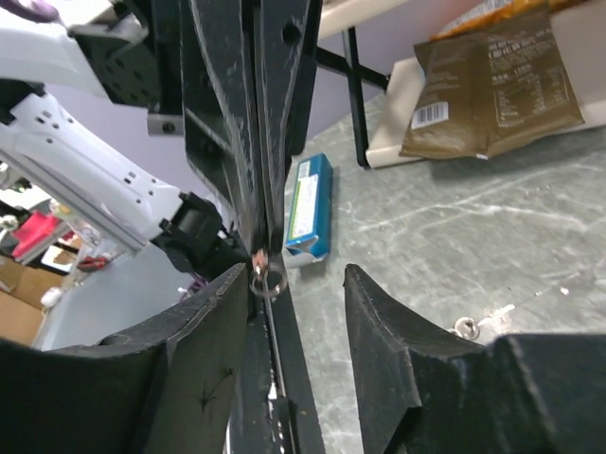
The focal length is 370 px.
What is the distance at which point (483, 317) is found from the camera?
1.125ft

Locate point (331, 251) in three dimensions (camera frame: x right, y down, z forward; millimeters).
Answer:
(30, 35, 506)

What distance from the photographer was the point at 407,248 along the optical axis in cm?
44.2

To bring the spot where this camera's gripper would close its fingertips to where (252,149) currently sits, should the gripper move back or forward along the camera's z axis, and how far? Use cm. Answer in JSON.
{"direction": "back", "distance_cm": 2.1}

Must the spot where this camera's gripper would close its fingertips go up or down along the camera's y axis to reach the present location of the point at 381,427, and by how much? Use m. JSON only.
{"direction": "down", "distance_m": 0.026}

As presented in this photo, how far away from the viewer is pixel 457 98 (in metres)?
0.48

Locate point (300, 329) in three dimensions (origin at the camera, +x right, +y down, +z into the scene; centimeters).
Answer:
(-1.1, 12.6, 44.7)

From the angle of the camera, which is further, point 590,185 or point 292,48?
point 590,185

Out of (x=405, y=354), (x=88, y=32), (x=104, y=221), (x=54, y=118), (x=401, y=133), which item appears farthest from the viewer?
(x=104, y=221)

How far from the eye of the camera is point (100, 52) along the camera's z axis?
25.3 cm

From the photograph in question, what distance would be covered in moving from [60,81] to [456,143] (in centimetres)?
40.7

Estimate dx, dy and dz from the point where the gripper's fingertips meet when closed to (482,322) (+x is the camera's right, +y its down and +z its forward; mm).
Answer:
(164, 71, 191)

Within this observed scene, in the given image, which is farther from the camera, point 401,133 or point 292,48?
point 401,133

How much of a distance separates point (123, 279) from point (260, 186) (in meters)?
0.77

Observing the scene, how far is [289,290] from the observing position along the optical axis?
1.642 ft

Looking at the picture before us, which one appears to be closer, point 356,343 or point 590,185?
point 356,343

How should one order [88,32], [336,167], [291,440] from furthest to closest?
[336,167], [291,440], [88,32]

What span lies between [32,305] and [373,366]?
261.0cm

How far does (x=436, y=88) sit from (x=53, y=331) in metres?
0.88

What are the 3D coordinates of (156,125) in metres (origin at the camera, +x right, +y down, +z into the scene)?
(-0.074, -0.048, 0.178)

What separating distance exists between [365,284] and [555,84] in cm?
42.7

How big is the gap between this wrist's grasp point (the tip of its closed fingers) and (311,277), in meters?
0.35

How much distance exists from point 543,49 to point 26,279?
2566mm

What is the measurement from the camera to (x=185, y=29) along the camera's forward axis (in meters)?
0.15

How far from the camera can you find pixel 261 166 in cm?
12.9

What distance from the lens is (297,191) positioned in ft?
1.87

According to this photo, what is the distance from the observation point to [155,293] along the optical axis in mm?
673
